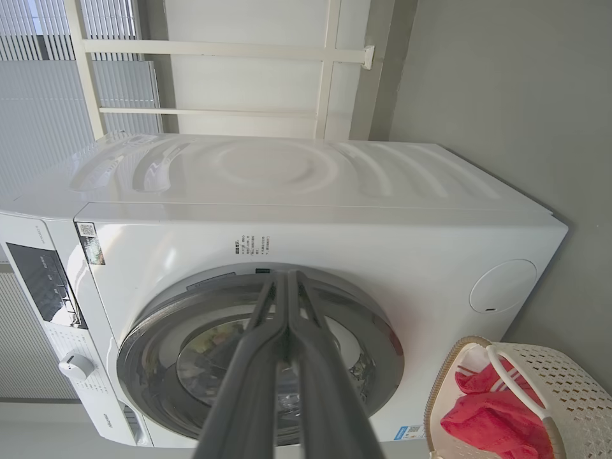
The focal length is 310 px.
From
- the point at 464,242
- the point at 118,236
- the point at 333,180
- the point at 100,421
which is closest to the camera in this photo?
the point at 118,236

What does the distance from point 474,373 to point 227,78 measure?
102.4cm

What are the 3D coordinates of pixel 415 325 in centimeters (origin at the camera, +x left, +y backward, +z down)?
(-17.0, -50.2, 14.9)

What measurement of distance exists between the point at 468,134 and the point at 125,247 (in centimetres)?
66.7

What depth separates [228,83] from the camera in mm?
1020

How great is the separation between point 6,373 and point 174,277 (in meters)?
2.040

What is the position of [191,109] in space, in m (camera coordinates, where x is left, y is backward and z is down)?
(0.389, -1.045, -0.414)

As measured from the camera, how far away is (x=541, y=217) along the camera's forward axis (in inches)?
17.97

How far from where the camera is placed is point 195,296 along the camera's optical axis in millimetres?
380

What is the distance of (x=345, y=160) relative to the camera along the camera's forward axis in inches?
23.83

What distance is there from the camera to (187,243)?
386 millimetres

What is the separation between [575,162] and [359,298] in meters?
0.348

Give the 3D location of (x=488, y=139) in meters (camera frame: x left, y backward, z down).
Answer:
(-0.344, -0.615, -0.169)

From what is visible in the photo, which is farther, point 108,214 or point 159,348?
point 159,348

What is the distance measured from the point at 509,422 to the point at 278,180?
17.67 inches

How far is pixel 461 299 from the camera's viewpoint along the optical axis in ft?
1.572

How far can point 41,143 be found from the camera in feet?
3.416

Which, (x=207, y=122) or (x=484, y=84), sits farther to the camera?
(x=207, y=122)

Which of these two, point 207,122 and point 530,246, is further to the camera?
point 207,122

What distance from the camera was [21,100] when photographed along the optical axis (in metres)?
0.966

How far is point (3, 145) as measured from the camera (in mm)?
1026

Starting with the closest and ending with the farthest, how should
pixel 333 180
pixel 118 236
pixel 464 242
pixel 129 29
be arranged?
1. pixel 118 236
2. pixel 464 242
3. pixel 333 180
4. pixel 129 29

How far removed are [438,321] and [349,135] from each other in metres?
0.808
